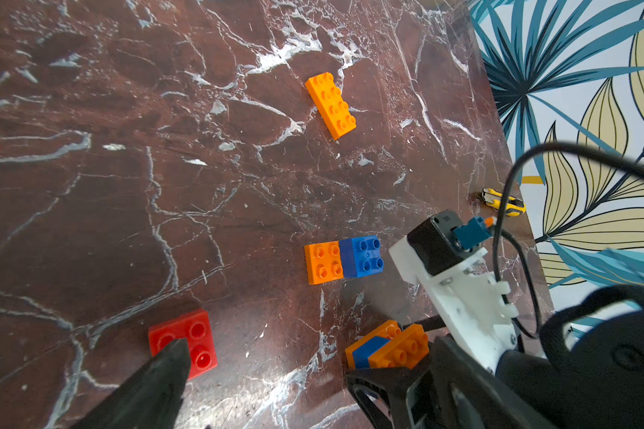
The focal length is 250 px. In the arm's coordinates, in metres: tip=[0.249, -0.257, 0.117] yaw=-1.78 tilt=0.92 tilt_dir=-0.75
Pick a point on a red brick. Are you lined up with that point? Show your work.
Red brick: pixel (199, 343)
Spot straight below the gripper: (226, 319)
Gap right in the picture ≈ -0.020 m
Gap up in the picture ≈ -0.009 m
Picture right, in the arm's axes = (cos(yaw), sin(yaw)) = (cos(-1.78), sin(-1.78)) = (-0.208, -0.978)
Picture up, in the arm's axes = (-sin(yaw), cos(yaw)) = (0.978, -0.208)
Move = gap right × picture right + gap up × picture up = -0.020 × (-0.208, -0.978) + (-0.009) × (0.978, -0.208) = (-0.005, 0.021) m
Goal = tip + move = (0.249, -0.257) + (-0.005, 0.021) = (0.244, -0.236) m
Length of the move = √((-0.005)² + 0.021²) = 0.022 m
Lined up (within 0.02 m)? 0.022 ≥ 0.02, so no
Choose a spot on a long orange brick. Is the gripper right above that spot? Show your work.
Long orange brick: pixel (331, 105)
Spot straight below the gripper: (226, 319)
Gap right in the picture ≈ 0.088 m
Gap up in the picture ≈ 0.192 m
Picture right, in the arm's axes = (cos(yaw), sin(yaw)) = (cos(-1.78), sin(-1.78)) = (-0.208, -0.978)
Picture up, in the arm's axes = (-sin(yaw), cos(yaw)) = (0.978, -0.208)
Move = gap right × picture right + gap up × picture up = 0.088 × (-0.208, -0.978) + 0.192 × (0.978, -0.208) = (0.169, -0.126) m
Goal = tip + move = (0.249, -0.257) + (0.169, -0.126) = (0.418, -0.383) m
Length of the move = √(0.169² + (-0.126)²) = 0.211 m
Lined up (within 0.02 m)? 0.211 ≥ 0.02, so no
